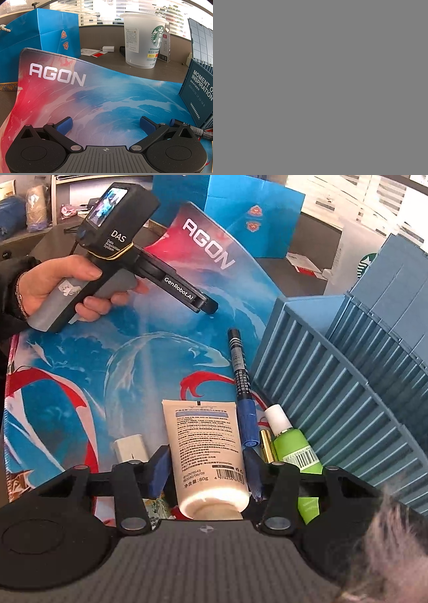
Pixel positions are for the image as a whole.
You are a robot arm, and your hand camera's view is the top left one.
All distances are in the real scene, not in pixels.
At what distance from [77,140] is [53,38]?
0.226m

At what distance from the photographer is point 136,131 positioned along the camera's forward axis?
0.452 ft

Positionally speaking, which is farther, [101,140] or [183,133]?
[101,140]

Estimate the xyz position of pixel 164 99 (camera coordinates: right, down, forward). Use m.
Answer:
(0.124, 0.026, 0.194)

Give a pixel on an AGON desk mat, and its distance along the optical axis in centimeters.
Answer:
(92, 93), 20.9 centimeters

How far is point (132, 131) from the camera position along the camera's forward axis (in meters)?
0.139

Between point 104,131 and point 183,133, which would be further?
point 104,131

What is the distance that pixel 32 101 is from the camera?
0.600ft

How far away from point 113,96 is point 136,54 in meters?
0.174

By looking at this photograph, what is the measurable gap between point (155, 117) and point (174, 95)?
9.2 centimetres

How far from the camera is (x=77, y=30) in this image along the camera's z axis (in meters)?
0.353

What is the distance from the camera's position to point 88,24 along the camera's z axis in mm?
942

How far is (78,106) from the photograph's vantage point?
0.181m

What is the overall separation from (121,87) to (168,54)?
0.925 feet

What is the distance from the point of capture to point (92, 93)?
8.26 inches

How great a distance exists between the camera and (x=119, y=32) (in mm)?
417

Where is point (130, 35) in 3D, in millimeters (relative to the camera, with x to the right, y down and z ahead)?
(72, -158, 278)
